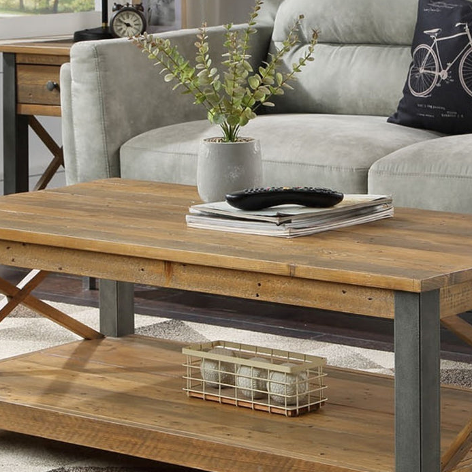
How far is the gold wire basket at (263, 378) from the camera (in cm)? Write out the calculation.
Edge pixels: (184, 366), (326, 389)
True size parallel to the image plane ≈ 24.2 cm
Apparent size = √((326 - 184)² + (389 - 366)²) = 144 px
Focal length ≈ 2120 px
Distance from the camera = focal length · true size / apparent size = 2120 · 24.2 / 144 = 356.3 cm
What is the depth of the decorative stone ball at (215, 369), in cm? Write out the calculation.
Edge pixels: (217, 347), (217, 387)
True size parallel to the image plane ≈ 7.0 cm
Apparent size = 387 - 347 = 40 px
Distance from the camera = focal length · true size / apparent size = 2120 · 7.0 / 40 = 371.0 cm
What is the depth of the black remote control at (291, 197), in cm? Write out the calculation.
Edge pixels: (226, 200), (343, 195)
True size parallel to the image plane ≈ 19.3 cm
Apparent size = √((343 - 226)² + (200 - 195)²) = 117 px
Distance from the camera = focal length · true size / apparent size = 2120 · 19.3 / 117 = 349.7 cm
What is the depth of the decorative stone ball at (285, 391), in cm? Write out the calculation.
Edge pixels: (267, 388), (308, 388)
True size parallel to the image plane ≈ 6.8 cm
Apparent size = 308 - 267 = 41 px
Distance from the camera = focal length · true size / apparent size = 2120 · 6.8 / 41 = 351.6 cm
